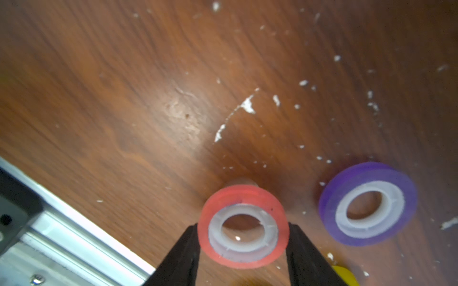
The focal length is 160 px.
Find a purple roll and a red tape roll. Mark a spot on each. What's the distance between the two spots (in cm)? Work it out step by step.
Purple roll: at (371, 176), depth ≈ 9.1 cm
Red tape roll: at (239, 194), depth ≈ 8.4 cm
Offset across the image ≈ 7.6 cm
Depth offset = 9.1 - 8.4 = 0.7 cm
Straight-line distance = √(offset across the image² + depth offset²) = √(7.6² + 0.7²) = 7.6 cm
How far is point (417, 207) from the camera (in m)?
0.110
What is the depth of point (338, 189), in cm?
9.5
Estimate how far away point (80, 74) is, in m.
0.081
